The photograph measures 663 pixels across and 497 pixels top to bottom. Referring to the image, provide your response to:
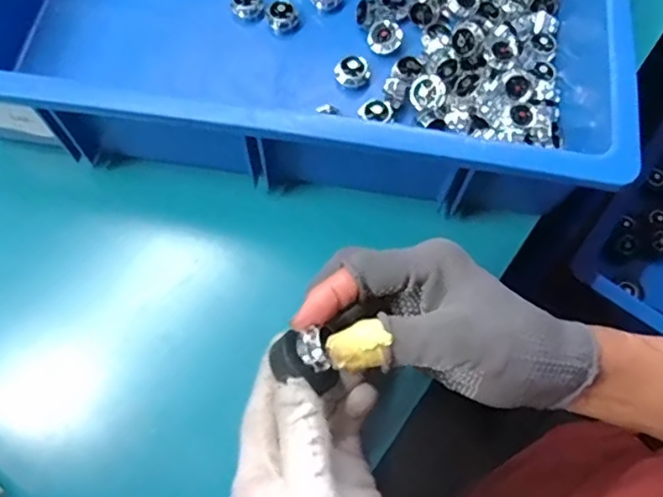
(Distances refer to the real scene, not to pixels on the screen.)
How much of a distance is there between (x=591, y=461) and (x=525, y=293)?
0.30m

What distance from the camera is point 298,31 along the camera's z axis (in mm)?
471

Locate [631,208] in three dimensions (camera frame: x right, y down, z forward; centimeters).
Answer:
(35.1, -4.7, 68.7)

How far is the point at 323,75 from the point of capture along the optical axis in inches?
17.99

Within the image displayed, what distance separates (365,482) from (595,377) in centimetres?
13.8

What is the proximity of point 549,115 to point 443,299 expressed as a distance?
0.618 feet

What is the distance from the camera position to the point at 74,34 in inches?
18.24

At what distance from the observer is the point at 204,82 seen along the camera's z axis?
1.507 ft

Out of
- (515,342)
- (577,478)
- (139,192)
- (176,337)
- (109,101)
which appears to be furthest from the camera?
(176,337)

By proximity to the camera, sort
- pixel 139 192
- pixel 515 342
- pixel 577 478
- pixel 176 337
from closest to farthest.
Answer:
1. pixel 515 342
2. pixel 577 478
3. pixel 139 192
4. pixel 176 337

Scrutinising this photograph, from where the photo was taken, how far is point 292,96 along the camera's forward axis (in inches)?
17.85

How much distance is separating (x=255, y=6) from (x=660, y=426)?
41.1cm

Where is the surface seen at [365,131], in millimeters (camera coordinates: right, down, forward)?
(19, -67, 341)

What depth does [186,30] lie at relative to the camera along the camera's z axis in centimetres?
48.0

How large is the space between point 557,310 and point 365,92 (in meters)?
0.38

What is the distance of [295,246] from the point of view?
0.50m

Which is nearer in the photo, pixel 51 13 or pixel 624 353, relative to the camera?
pixel 624 353

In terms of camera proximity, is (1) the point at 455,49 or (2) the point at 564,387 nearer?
(2) the point at 564,387

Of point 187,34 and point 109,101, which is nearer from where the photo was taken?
point 109,101

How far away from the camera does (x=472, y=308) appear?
31.7cm

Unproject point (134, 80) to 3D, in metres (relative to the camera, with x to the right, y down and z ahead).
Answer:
(-0.149, -0.127, 0.453)

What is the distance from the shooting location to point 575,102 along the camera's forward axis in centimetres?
42.9

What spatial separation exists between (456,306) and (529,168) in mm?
90
